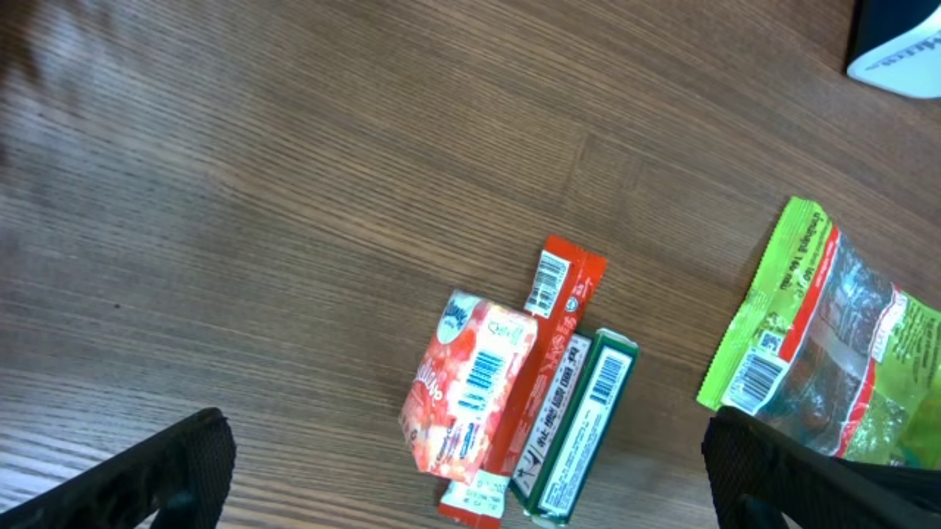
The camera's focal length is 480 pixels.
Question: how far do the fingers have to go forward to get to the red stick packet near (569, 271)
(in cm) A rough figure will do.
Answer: 15 centimetres.

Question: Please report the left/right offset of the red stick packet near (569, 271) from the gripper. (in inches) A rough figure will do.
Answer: Right by 2 inches.

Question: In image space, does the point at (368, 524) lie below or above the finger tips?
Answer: Below.

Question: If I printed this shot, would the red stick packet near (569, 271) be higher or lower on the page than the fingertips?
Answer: Higher.

